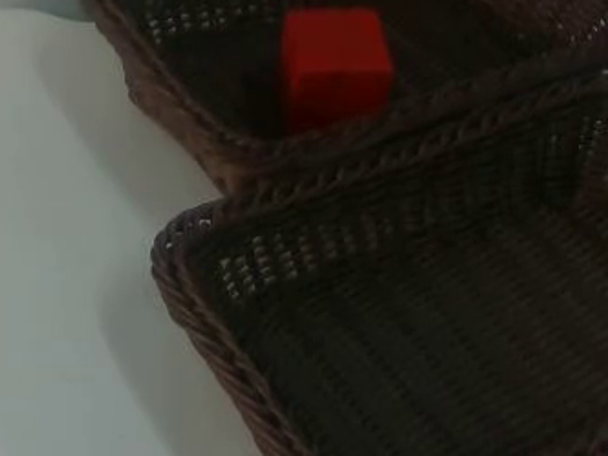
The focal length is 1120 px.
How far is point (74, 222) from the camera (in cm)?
59.2
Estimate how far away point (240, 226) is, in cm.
51.5
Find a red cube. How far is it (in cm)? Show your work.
Pixel: (336, 55)
Edges: (284, 71), (392, 71)
Apparent size = 392 - 284 = 108 px
Physical size ~ 5.4 cm
Distance = focal length * physical size / apparent size = 1120 * 5.4 / 108 = 56.0 cm
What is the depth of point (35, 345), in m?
0.54
